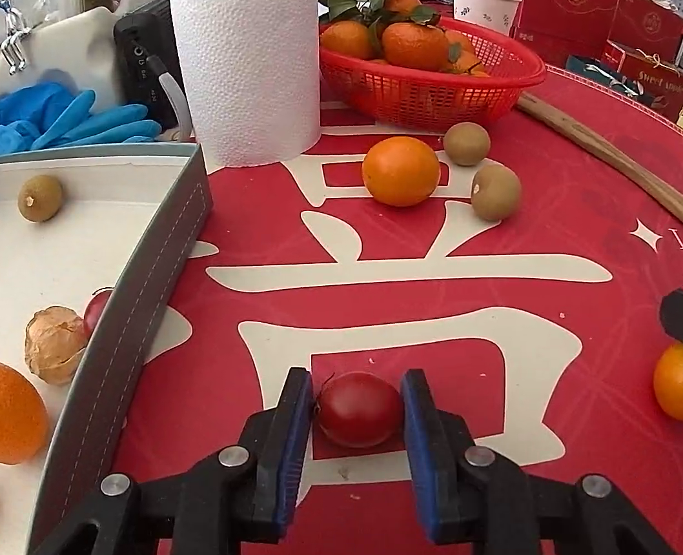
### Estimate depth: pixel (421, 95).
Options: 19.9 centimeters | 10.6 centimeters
19.9 centimeters

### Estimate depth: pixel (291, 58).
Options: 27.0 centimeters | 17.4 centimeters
17.4 centimeters

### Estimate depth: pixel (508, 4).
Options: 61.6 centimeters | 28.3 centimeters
28.3 centimeters

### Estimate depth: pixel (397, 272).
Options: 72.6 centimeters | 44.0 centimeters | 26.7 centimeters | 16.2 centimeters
16.2 centimeters

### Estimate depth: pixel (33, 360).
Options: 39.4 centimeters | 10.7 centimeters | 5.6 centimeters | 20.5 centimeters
10.7 centimeters

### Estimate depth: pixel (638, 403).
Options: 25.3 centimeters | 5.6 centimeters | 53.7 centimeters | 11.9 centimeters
11.9 centimeters

